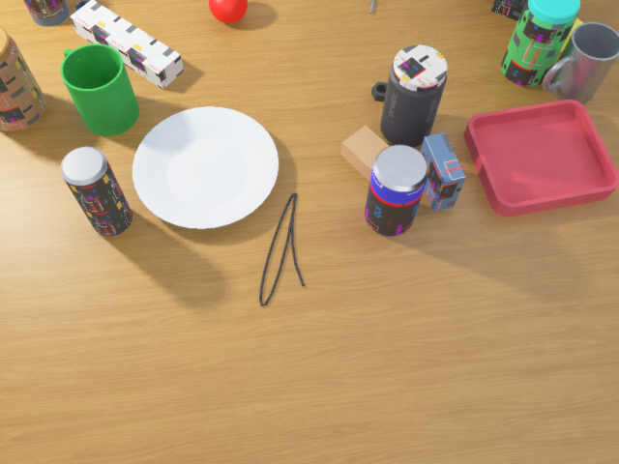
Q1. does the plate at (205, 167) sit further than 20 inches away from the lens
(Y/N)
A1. Y

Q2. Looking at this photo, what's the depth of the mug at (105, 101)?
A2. roughly 33.3 inches

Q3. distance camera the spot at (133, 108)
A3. roughly 35.5 inches

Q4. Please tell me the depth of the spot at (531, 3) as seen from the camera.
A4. roughly 33.5 inches

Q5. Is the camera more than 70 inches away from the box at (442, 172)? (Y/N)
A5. N

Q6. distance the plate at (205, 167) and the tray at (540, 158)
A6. roughly 18.4 inches

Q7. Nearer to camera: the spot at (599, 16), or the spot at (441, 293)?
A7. the spot at (441, 293)

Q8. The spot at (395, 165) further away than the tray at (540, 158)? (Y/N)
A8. N

